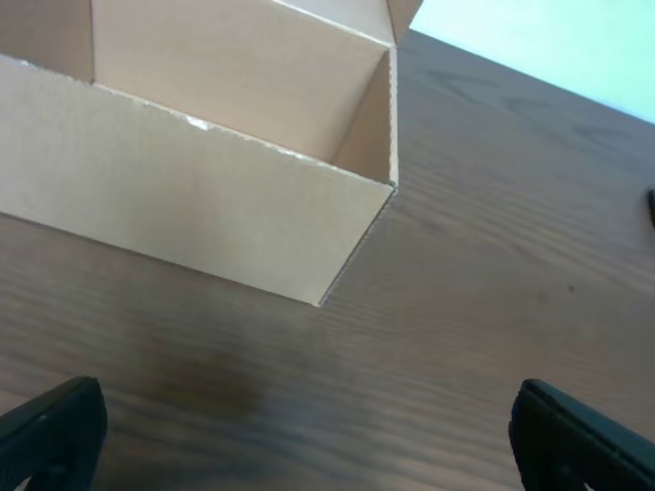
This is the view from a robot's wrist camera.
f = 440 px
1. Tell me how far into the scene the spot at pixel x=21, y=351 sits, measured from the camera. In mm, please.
189 mm
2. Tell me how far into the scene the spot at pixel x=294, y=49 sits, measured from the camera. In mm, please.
276 mm
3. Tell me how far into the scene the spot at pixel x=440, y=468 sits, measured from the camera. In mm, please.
225 mm
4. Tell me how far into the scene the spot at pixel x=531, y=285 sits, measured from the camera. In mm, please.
336 mm
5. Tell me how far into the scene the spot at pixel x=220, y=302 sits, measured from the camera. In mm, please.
238 mm
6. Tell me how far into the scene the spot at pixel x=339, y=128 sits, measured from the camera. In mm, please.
316 mm
